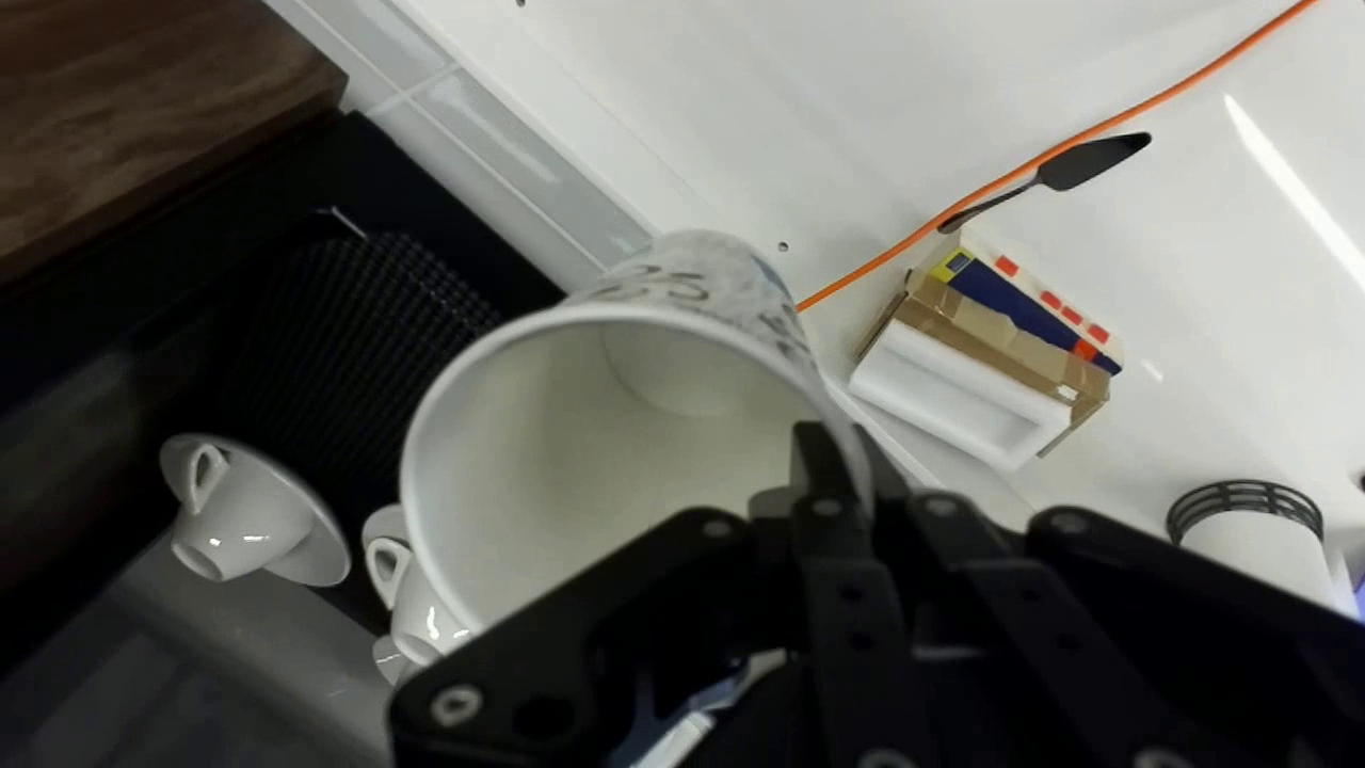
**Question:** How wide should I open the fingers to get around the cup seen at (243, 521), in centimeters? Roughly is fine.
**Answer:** 6 centimeters

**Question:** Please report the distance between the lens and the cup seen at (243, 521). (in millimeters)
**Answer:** 403 millimeters

